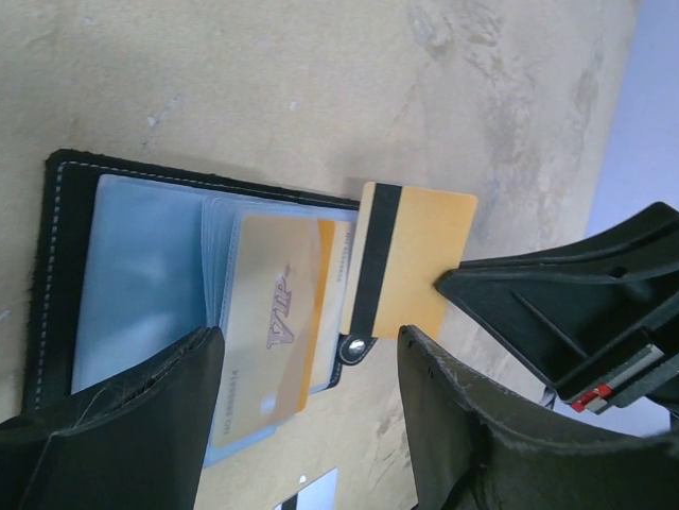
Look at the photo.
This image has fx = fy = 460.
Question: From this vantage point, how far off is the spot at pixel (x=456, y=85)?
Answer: 28.8 cm

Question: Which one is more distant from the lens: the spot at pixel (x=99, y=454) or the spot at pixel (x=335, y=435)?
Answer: the spot at pixel (x=335, y=435)

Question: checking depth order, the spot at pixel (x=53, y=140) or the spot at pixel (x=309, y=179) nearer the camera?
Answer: the spot at pixel (x=53, y=140)

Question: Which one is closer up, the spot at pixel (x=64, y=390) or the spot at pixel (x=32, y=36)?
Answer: the spot at pixel (x=32, y=36)

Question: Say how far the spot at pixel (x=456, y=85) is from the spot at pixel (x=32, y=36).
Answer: 23.5 cm

